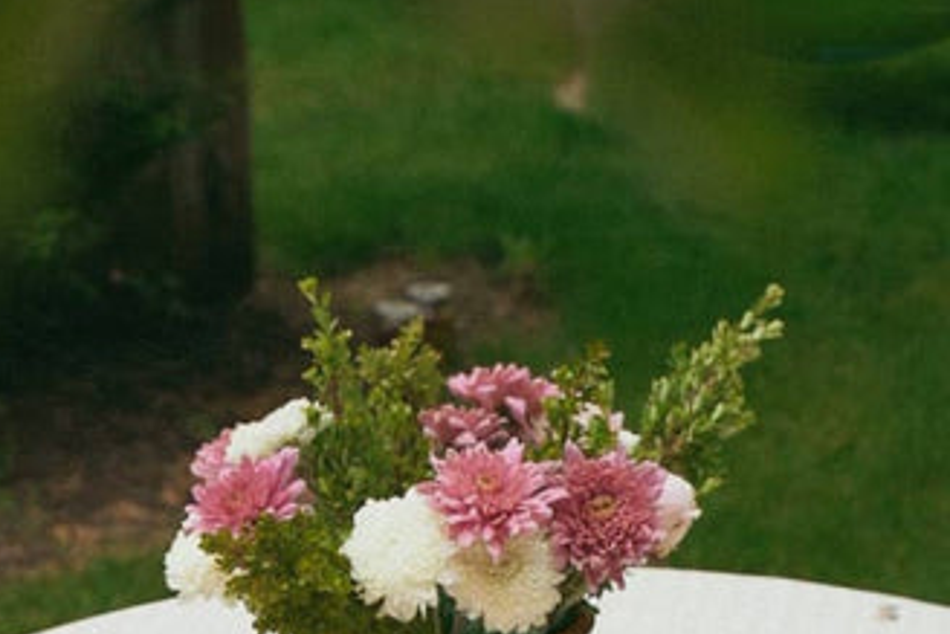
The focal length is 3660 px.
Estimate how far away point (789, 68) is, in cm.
90.3
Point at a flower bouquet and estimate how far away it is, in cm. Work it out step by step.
Pixel: (456, 490)
Edges: (166, 560), (751, 415)
Apparent size = √((751 − 166)² + (560 − 415)²) = 603 px
Physical size ≈ 33.1 cm
Depth = focal length × physical size ÷ apparent size = 3660 × 33.1 ÷ 603 = 200.9 cm
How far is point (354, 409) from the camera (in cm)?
208.8
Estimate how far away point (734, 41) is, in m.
0.901
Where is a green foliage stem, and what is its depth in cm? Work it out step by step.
Pixel: (708, 395)
Edges: (664, 467), (768, 285)
Apparent size = √((768 − 664)² + (467 − 285)²) = 210 px
Physical size ≈ 12.1 cm
Depth = focal length × physical size ÷ apparent size = 3660 × 12.1 ÷ 210 = 210.9 cm
